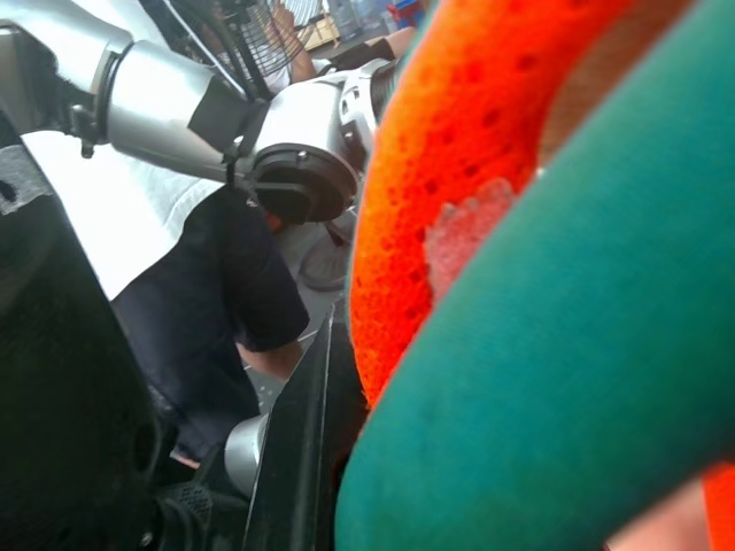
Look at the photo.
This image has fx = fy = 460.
The depth at the point at (311, 354) is 76 mm.
The straight-line distance between the point at (504, 309) and the point at (311, 354) is 36 mm.
Of the point at (308, 121) and the point at (276, 436), the lower depth value goes to the point at (276, 436).
The straight-line distance between the point at (631, 445) and the point at (276, 436) is 46 mm.
The actual distance between the point at (396, 260) and the point at (308, 121) is close to 200 mm.
